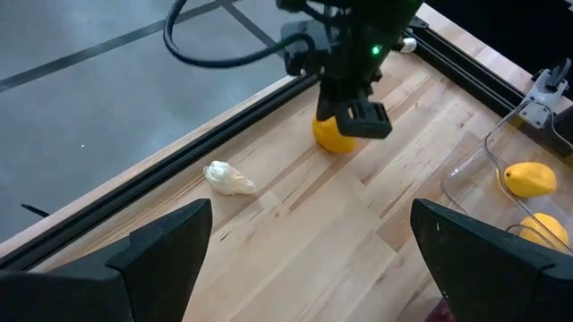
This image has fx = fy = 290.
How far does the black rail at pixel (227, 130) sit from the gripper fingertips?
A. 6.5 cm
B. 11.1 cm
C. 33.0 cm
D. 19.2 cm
C

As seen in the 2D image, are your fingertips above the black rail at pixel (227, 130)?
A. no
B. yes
A

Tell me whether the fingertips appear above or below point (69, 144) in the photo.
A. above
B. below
B

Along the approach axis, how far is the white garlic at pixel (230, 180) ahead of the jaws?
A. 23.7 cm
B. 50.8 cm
A

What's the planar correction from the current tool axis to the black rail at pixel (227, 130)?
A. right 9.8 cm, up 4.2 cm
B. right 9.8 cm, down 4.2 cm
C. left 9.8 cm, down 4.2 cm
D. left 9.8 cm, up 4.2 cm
C

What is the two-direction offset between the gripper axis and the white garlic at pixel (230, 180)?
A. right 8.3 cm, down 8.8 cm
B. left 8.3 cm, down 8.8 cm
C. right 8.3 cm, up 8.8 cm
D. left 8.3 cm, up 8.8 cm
B

